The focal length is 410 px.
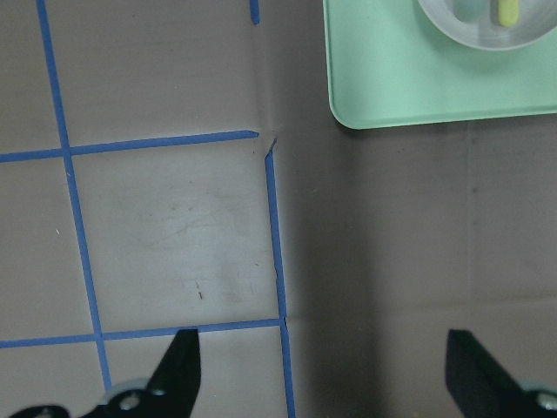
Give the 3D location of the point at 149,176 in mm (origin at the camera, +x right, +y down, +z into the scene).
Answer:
(-166, -39, 493)

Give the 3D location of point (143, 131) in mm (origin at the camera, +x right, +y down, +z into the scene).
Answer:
(-170, -92, 485)

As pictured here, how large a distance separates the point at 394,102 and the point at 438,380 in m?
0.36

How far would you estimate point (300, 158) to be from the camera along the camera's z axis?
49.0cm

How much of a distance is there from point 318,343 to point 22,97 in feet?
1.55

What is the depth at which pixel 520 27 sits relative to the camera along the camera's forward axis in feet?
1.52

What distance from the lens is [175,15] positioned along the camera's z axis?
463mm

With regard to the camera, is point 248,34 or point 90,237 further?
point 90,237

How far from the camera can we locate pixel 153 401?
3.85 inches

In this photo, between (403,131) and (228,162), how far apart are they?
212 millimetres

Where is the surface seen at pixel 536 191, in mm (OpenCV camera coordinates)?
(307, -21, 497)

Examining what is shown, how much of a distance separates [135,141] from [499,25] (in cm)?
44.4

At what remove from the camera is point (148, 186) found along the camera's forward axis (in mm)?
496

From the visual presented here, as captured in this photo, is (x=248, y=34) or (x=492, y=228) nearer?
(x=248, y=34)

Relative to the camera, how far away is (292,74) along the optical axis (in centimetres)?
47.4

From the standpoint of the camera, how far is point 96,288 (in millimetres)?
519

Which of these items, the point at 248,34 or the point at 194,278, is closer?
the point at 248,34

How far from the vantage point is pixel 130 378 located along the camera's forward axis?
0.54m

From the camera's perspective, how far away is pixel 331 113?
1.580ft

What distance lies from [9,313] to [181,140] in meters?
0.32

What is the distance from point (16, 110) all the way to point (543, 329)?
0.71 metres
